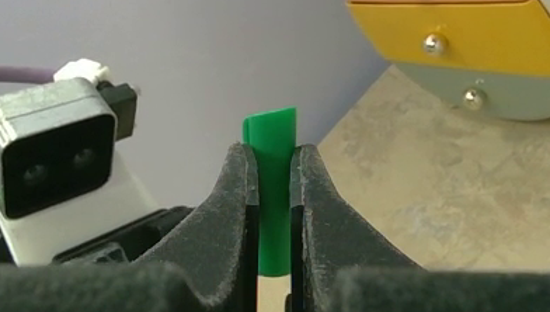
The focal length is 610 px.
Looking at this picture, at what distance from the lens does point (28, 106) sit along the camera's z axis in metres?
0.209

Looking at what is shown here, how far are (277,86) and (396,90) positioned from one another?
15.4 centimetres

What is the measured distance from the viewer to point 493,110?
1.934 ft

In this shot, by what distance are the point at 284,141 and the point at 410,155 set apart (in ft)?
1.835

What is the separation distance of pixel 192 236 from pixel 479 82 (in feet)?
1.688

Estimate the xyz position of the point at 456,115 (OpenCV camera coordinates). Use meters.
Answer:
(0.199, -0.045, 0.662)

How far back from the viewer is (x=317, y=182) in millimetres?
117

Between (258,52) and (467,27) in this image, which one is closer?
(467,27)

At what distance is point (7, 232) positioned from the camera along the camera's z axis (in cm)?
22.3

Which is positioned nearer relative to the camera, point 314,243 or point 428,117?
point 314,243

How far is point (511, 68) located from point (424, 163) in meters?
0.171

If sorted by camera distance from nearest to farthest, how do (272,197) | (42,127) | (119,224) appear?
(272,197), (42,127), (119,224)

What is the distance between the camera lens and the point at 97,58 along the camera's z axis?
26.83 inches

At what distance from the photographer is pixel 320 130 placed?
0.841m

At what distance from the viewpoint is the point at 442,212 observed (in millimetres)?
594

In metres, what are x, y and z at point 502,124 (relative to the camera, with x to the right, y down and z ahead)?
(0.233, -0.033, 0.614)

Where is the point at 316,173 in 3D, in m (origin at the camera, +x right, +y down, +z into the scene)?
(0.008, 0.003, 0.122)

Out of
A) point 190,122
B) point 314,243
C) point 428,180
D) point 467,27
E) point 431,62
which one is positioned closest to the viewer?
point 314,243

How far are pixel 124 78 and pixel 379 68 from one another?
0.359m

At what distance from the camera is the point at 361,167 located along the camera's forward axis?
28.04 inches

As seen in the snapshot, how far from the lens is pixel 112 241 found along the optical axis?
0.224 metres

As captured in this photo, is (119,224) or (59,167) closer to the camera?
(59,167)

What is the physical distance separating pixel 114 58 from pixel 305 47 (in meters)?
0.248
